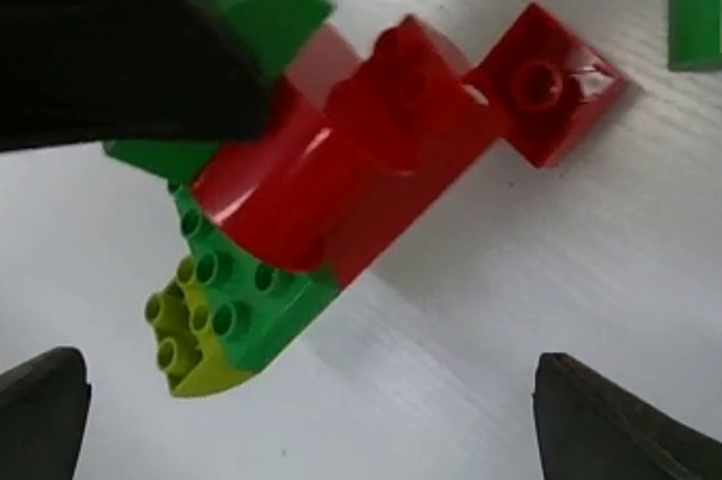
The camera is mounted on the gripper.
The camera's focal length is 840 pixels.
Q: Starting a slow upward pan at the bottom of the picture, which would a viewer see before the other: the red lego seen at (555, 86) or the yellow-green lego seen at (190, 357)?
A: the yellow-green lego
Q: Suppose a light puff of air blows the yellow-green lego seen at (190, 357) slightly toward the camera's left. Do the yellow-green lego seen at (190, 357) and the red lego seen at (555, 86) end up closer together or further apart?
A: further apart
Q: Cropping away the lower part of the picture bit by bit, which of the yellow-green lego seen at (190, 357) or the red lego seen at (555, 86) is the last to remain?
A: the red lego
Q: To drag a cursor across this photo from the yellow-green lego seen at (190, 357) to the red lego seen at (555, 86), which way would you move the mouse, right or left?
A: right
